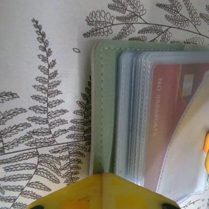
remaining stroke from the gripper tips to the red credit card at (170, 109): 1.8 cm
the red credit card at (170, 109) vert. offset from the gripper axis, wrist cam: 3.2 cm up
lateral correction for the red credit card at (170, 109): right
